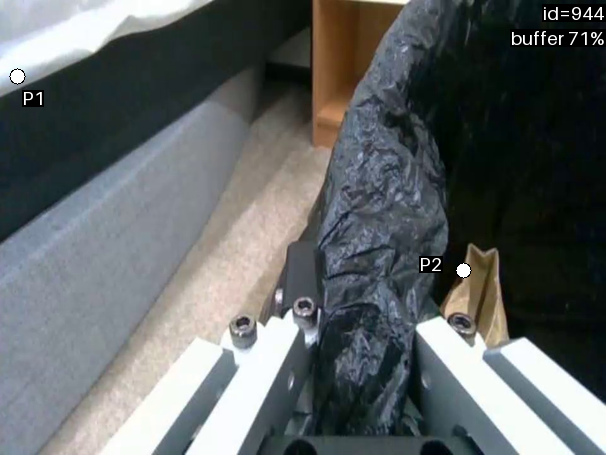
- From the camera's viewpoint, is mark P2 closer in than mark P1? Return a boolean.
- true
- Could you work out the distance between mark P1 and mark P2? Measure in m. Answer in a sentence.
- I get 0.40 meters.
